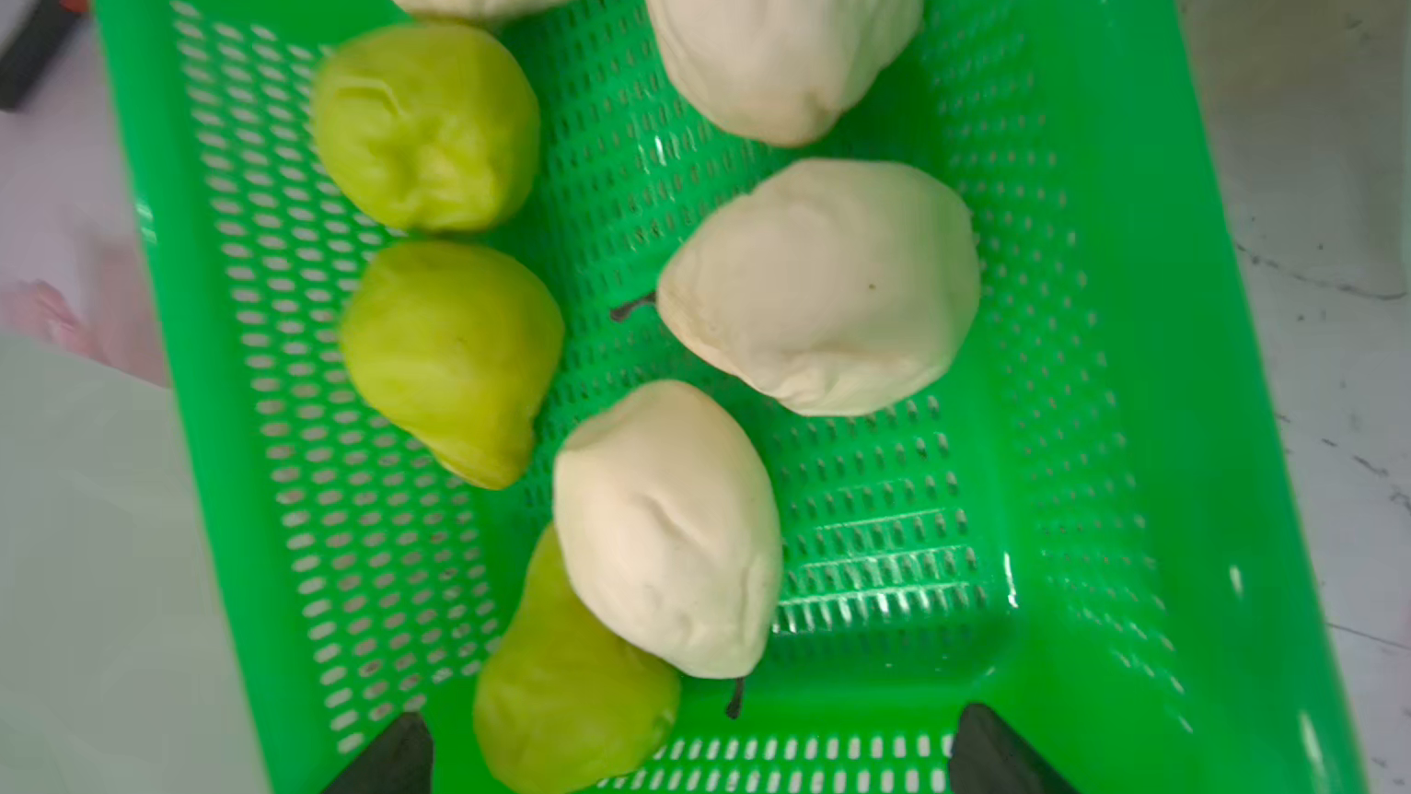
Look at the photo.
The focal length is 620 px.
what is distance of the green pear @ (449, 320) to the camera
~19.6 cm
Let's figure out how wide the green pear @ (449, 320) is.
~6.9 cm
